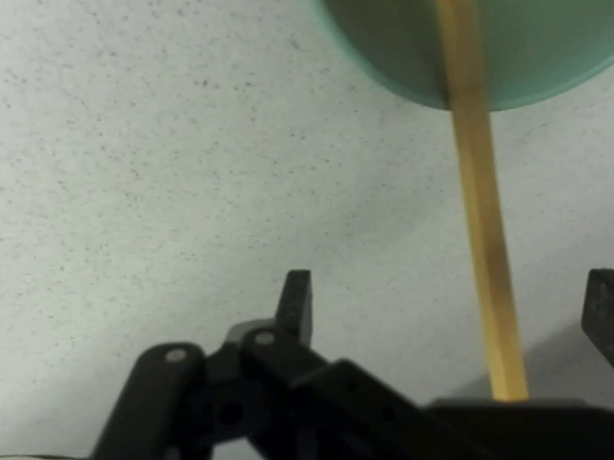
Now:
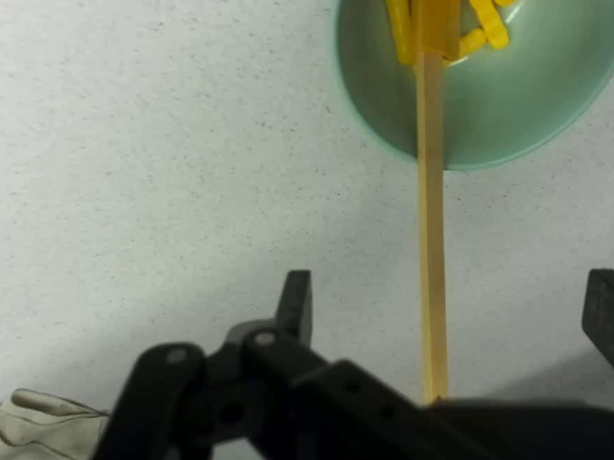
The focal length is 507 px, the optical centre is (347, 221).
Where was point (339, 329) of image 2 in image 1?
[352, 319]
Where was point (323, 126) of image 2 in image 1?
[292, 72]
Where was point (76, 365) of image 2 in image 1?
[38, 419]
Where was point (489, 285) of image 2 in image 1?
[526, 237]
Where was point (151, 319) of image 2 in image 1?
[117, 353]
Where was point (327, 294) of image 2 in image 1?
[331, 283]
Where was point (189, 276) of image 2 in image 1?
[151, 296]
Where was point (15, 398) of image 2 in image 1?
out of view
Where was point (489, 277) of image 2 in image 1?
[526, 228]
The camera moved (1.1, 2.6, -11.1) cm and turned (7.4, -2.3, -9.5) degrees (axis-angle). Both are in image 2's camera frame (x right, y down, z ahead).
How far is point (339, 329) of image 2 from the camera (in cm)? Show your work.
Match in image 1: (352, 319)
Lens distortion: small
Corrected for the turn = (352, 319) rotated by (-7.4, 2.3, 9.5) degrees = (350, 390)
Shift in y = 390 − 329 = 61 px
Pixels from centre = 390 − 221 = 169 px
Depth = (focal length × move down − pixels from centre × move ahead) / shift = (507 × 2.6 − 169 × (-11.1)) / 61 = (1318.2 − (-1875.9)) / 61 = 3194.1 / 61 = 52.4 cm
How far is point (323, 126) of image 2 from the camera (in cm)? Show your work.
Match in image 1: (292, 72)
Lens distortion: small
Corrected for the turn = (292, 72) rotated by (-7.4, 2.3, 9.5) degrees = (333, 136)
Shift in x = 333 − 323 = 10 px
Pixels from centre = 333 − 347 = -14 px
Depth = (focal length × move right − pixels from centre × move ahead) / shift = (507 × 1.1 − (-14) × (-11.1)) / 10 = (557.7 − 155.4) / 10 = 402.3 / 10 = 40.2 cm
